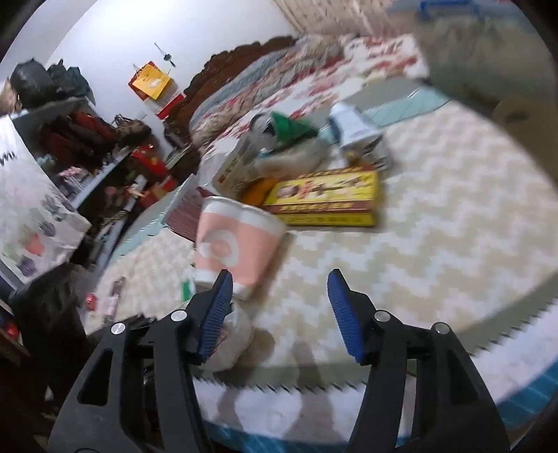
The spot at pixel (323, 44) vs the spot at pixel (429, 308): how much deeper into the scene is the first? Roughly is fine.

0.97 m.

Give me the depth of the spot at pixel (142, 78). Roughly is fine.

1.55 m.

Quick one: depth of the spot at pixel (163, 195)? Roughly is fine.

1.72 m.

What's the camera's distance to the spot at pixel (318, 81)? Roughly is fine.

0.92 m.

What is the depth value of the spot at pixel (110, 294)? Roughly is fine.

0.42 m.

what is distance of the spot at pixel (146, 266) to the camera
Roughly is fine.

0.39 m.

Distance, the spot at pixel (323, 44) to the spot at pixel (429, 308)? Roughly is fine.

1.63 m.

